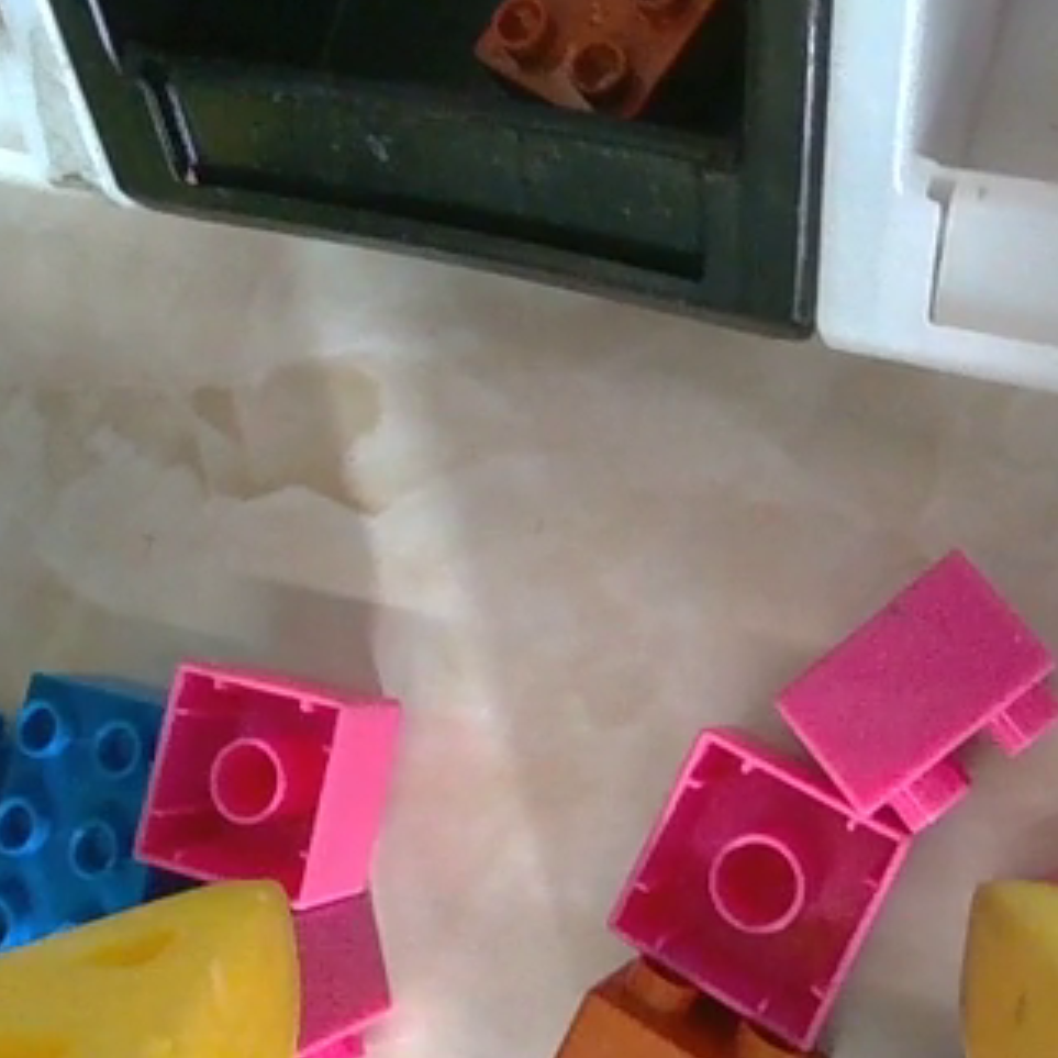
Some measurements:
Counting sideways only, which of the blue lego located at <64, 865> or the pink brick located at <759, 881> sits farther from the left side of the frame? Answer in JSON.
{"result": "the pink brick"}

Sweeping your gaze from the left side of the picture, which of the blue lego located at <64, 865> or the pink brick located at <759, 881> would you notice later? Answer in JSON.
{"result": "the pink brick"}

